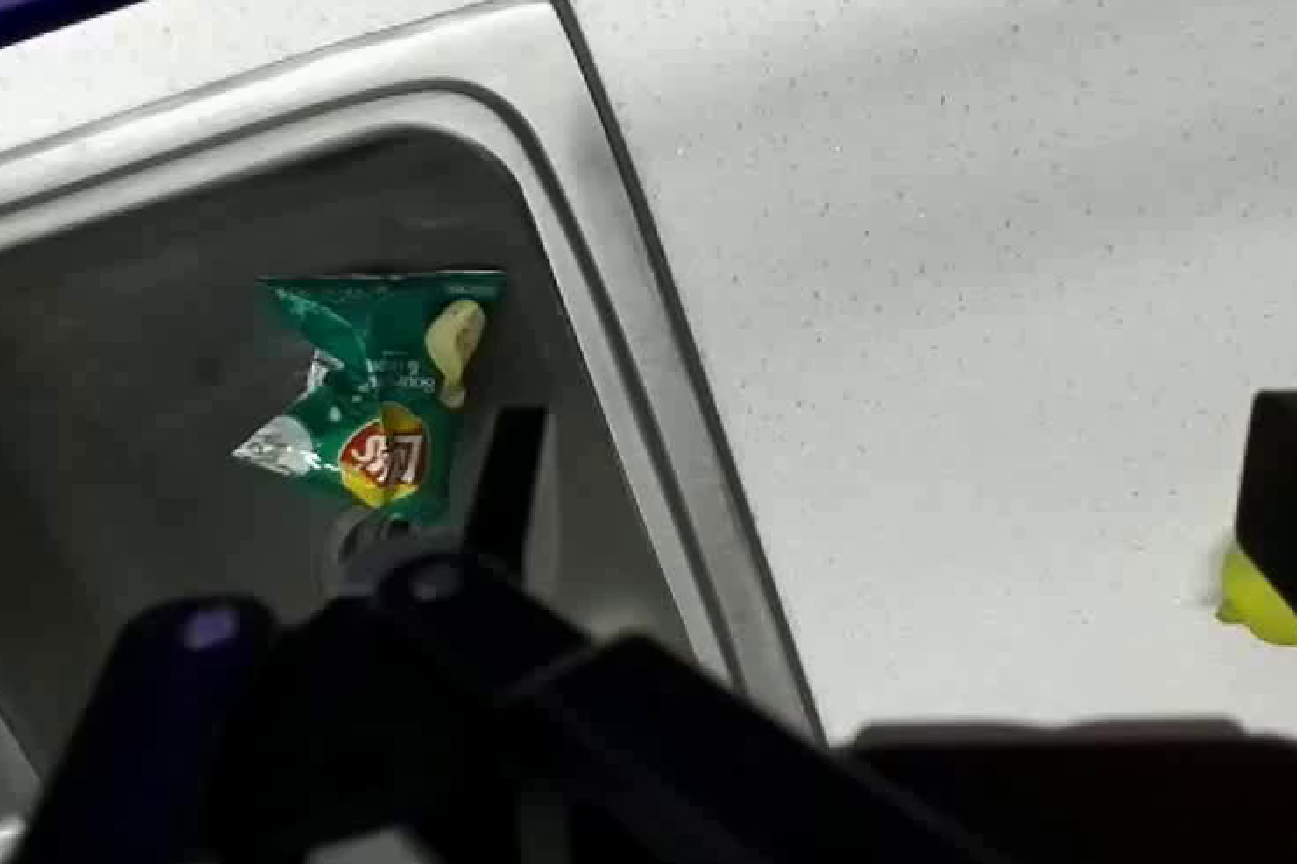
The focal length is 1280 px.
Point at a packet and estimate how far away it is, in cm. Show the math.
Position in the image: (384, 386)
Opposite edges: (327, 492), (386, 274)
Span in pixels = √((386 - 327)² + (492 - 274)²) = 226 px
Real span ≈ 11.7 cm
Depth = focal length · real span / span in pixels = 1280 · 11.7 / 226 = 66.3 cm
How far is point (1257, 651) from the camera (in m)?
0.636
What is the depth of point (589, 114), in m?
0.533
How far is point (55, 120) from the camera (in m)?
0.543
